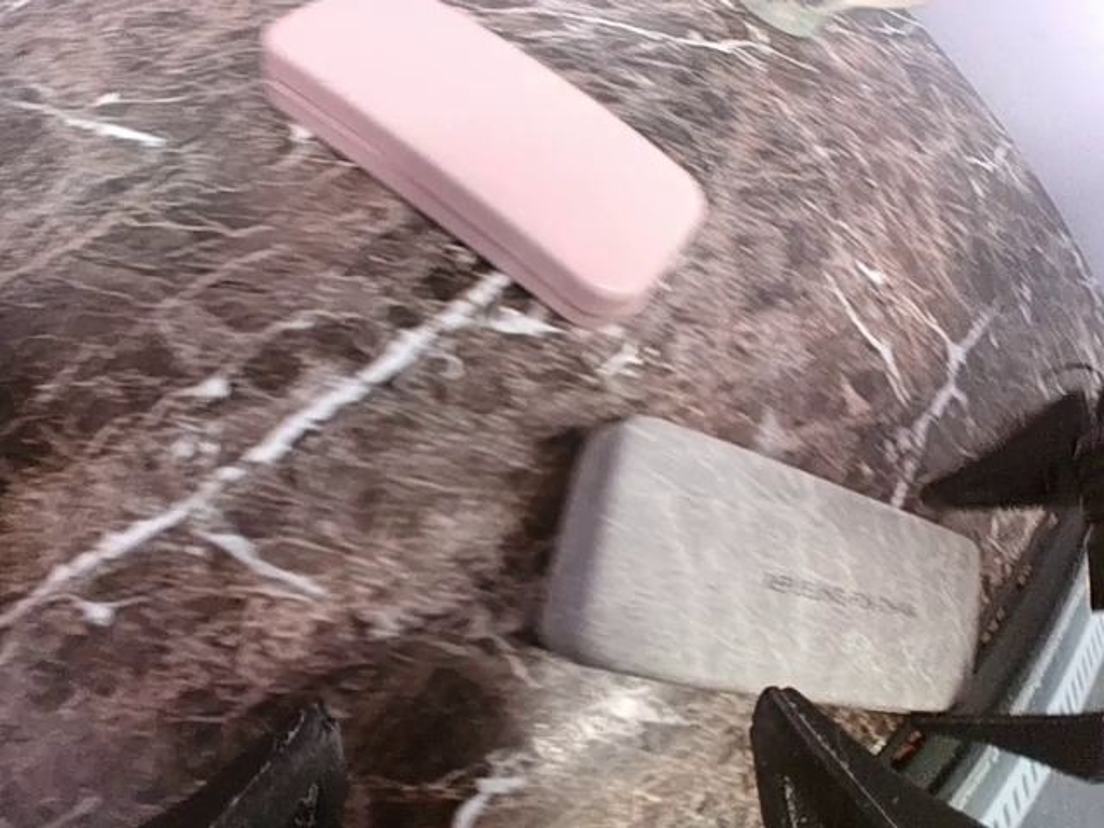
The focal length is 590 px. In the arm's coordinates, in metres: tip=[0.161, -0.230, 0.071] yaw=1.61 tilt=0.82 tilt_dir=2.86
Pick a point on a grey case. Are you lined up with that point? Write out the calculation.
Grey case: at (718, 568)
Going straight down, the gripper lands at: (478, 691)
Offset right in the picture ~ 0.053 m
Offset up in the picture ~ 0.031 m
Picture right, in the arm's axes = (cos(yaw), sin(yaw)) = (cos(1.61), sin(1.61)) = (-0.039, 0.999)
Picture up, in the arm's axes = (-sin(yaw), cos(yaw)) = (-0.999, -0.039)
Move = offset right * picture right + offset up * picture up = 0.053 * (-0.039, 0.999) + 0.031 * (-0.999, -0.039) = (-0.033, 0.052) m
Goal = tip + move = (0.161, -0.230) + (-0.033, 0.052) = (0.128, -0.178) m
Distance to move = sqrt((-0.033)**2 + 0.052**2) = 0.062 m
Lined up (within 0.02 m)? 0.062 >= 0.02, so no
